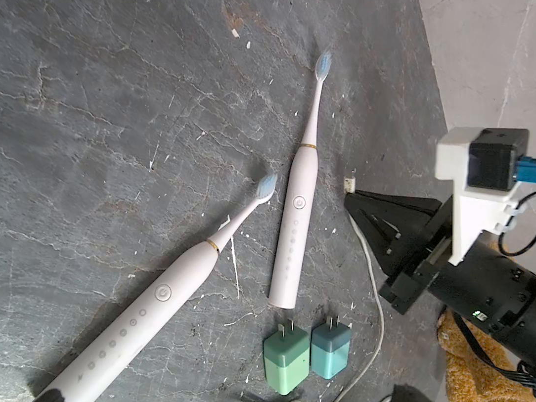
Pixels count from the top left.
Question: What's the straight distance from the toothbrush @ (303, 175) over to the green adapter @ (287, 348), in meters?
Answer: approximately 0.146m

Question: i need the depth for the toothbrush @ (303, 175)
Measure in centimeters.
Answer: approximately 29.1cm

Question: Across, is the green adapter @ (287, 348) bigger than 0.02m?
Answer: yes

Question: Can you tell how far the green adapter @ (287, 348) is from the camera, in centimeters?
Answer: approximately 30.1cm

